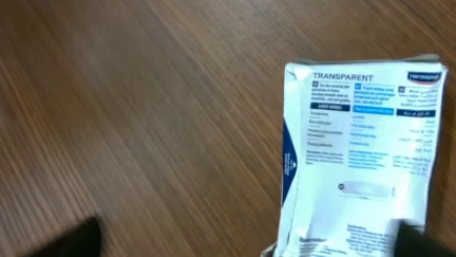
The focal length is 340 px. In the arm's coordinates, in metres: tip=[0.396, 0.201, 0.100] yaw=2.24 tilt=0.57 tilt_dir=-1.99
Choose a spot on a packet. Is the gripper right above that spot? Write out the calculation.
Packet: pixel (361, 173)
Going straight down, the gripper lands at: (296, 186)
Offset right in the picture ≈ 0.033 m
Offset up in the picture ≈ 0.008 m
Picture right, in the arm's axes = (cos(yaw), sin(yaw)) = (cos(2.24), sin(2.24)) = (-0.620, 0.784)
Picture up, in the arm's axes = (-sin(yaw), cos(yaw)) = (-0.784, -0.620)
Move = offset right × picture right + offset up × picture up = 0.033 × (-0.620, 0.784) + 0.008 × (-0.784, -0.620) = (-0.027, 0.021) m
Target = tip + move = (0.396, 0.201) + (-0.027, 0.021) = (0.369, 0.222) m
Length of the move = √((-0.027)² + 0.021²) = 0.034 m
Lined up (within 0.02 m)? 0.034 ≥ 0.02, so no
